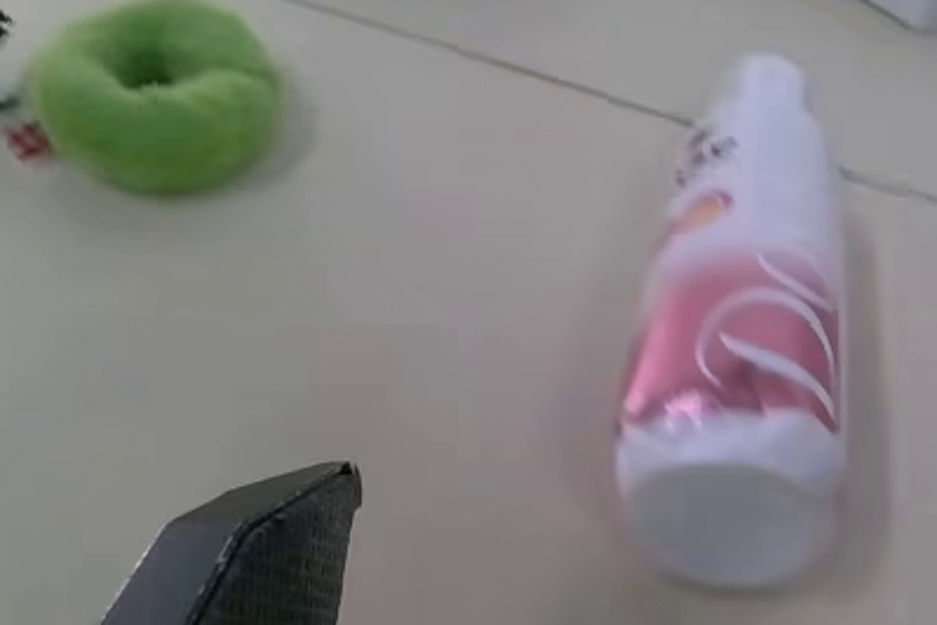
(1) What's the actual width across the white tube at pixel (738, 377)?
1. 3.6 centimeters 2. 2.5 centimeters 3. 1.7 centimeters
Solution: 1. 3.6 centimeters
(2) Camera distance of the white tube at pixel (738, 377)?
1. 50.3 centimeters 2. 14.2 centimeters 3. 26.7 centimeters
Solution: 2. 14.2 centimeters
